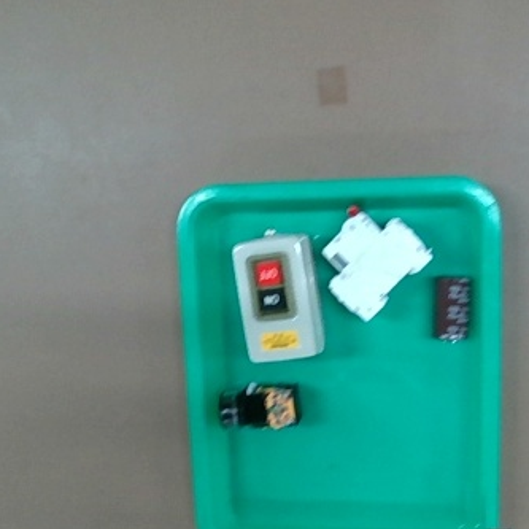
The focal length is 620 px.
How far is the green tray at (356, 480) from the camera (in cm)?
51.8
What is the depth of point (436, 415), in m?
0.534
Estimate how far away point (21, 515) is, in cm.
60.6
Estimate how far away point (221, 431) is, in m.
0.552
